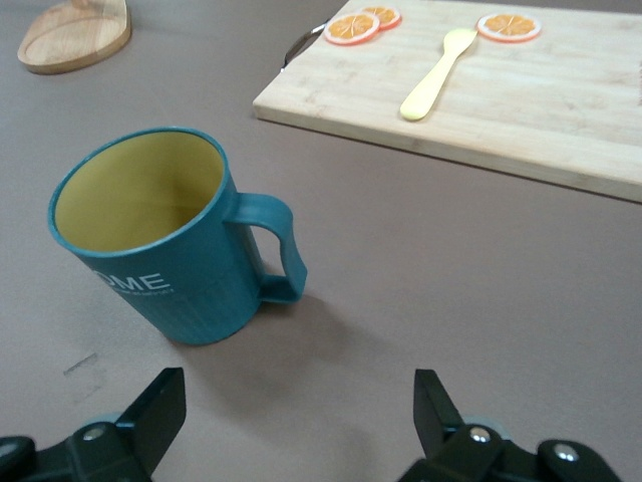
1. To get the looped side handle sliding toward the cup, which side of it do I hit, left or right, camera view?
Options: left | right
right
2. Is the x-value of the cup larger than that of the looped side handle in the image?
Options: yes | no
no
